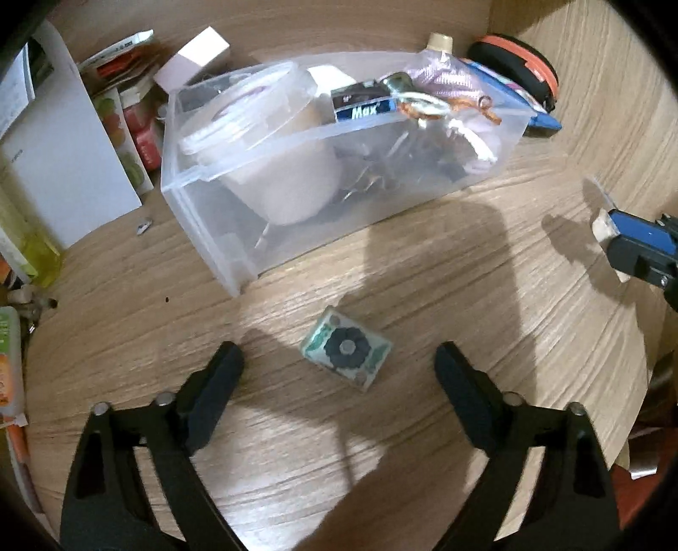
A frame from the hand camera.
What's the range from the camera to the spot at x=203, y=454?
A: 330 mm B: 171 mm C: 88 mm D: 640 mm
C: 88 mm

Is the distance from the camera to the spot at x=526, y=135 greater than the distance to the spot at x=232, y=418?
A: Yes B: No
A: Yes

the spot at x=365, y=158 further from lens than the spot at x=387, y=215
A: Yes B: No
B: No

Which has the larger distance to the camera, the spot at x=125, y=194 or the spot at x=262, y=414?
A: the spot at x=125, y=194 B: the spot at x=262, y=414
A: the spot at x=125, y=194

